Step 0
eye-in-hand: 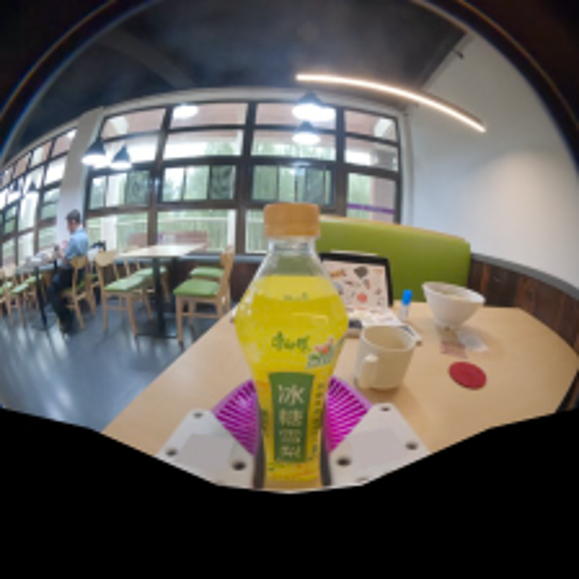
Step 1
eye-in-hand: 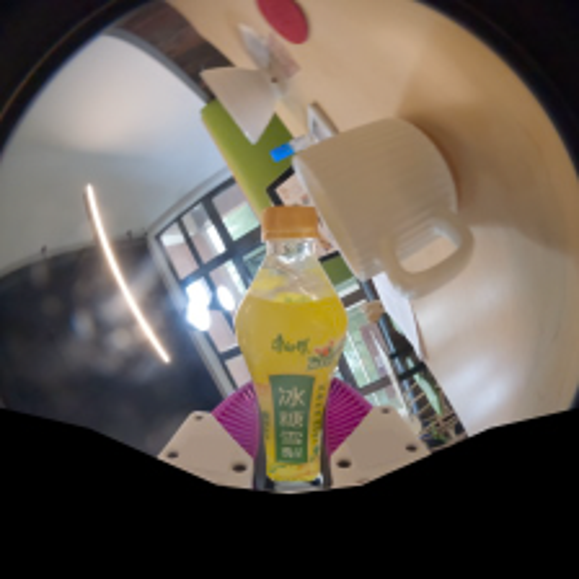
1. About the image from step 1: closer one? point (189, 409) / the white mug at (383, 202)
white mug at (383, 202)
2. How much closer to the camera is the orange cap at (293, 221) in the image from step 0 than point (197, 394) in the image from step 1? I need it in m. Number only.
2.80
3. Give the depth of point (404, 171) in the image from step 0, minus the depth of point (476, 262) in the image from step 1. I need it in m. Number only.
2.54
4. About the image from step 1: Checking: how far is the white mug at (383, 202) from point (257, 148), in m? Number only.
1.16
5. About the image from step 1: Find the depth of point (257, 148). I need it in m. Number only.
1.00
